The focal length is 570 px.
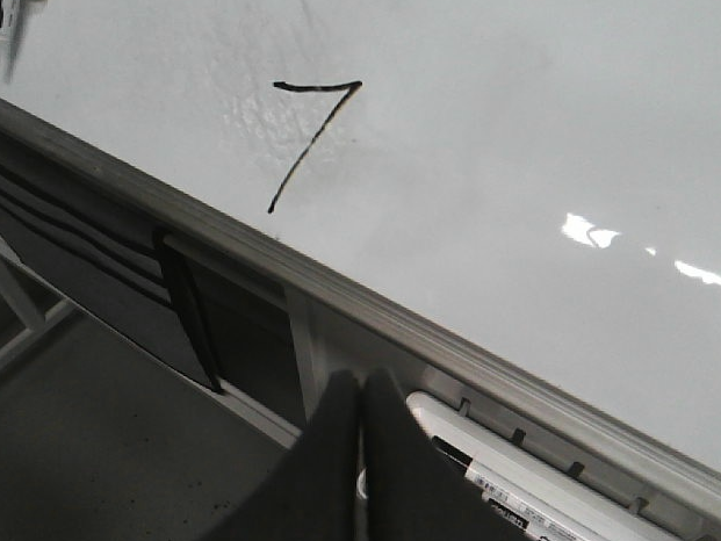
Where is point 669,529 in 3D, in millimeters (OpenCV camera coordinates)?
(190, 160, 355)

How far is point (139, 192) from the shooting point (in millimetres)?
361

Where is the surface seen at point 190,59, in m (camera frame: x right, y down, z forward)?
(-0.100, -0.125, 0.336)

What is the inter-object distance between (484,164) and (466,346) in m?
0.089

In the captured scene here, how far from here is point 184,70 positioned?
339 mm

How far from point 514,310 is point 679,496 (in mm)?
101

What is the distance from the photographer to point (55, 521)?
1042 millimetres

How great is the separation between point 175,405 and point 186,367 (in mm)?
536

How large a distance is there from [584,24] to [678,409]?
6.62 inches

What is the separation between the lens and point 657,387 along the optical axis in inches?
9.67

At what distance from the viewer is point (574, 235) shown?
0.254 meters

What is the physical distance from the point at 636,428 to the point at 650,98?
0.141m

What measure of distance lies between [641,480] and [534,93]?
0.573 feet

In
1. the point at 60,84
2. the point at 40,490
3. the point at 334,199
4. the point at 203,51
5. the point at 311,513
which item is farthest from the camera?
the point at 40,490

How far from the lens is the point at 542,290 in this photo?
0.860 ft

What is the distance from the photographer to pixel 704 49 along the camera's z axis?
0.225 meters

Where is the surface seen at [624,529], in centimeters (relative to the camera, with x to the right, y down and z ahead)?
(16.5, 16.3, 36.3)

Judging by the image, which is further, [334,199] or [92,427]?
[92,427]

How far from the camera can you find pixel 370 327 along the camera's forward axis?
0.299m

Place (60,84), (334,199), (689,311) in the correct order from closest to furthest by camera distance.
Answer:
(689,311) → (334,199) → (60,84)

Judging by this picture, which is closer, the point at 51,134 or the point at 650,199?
the point at 650,199

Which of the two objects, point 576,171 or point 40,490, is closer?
point 576,171

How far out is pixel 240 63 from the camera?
32.1cm
